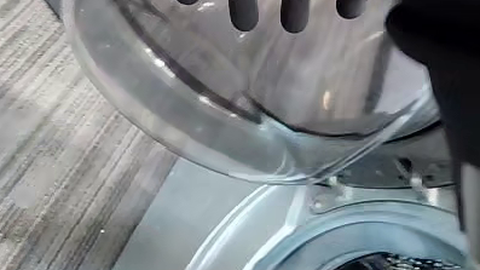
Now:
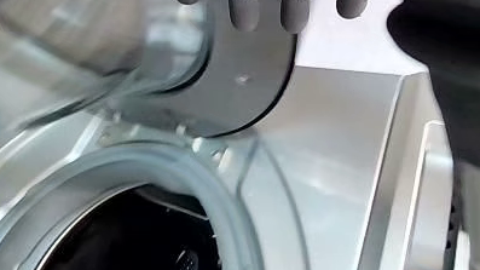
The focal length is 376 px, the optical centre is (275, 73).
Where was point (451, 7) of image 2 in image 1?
on the gripper
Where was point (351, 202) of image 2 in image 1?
out of view
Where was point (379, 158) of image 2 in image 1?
out of view
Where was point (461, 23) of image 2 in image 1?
on the gripper
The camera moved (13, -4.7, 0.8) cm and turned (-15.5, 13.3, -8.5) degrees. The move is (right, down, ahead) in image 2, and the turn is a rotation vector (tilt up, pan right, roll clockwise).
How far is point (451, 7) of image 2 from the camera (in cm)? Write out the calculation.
In image 1: it moves with the camera, so can't triangulate
Depth: about 6.0 cm
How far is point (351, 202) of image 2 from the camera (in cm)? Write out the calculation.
In image 1: out of view, so can't triangulate
Depth: about 29.7 cm
